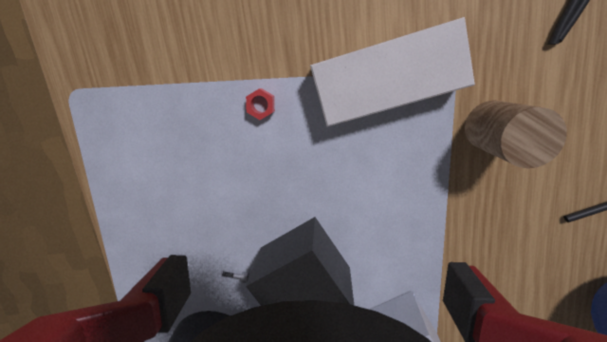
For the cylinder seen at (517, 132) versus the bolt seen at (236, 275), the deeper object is the bolt.
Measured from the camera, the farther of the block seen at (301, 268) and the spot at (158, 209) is the spot at (158, 209).
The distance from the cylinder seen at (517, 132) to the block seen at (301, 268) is 13.0 centimeters.
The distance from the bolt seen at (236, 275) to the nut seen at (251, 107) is 12.1 centimeters.
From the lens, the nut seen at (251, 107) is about 19.7 centimeters away.
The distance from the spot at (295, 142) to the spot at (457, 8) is 12.0 centimeters.
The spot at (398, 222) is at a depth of 21.9 centimeters.
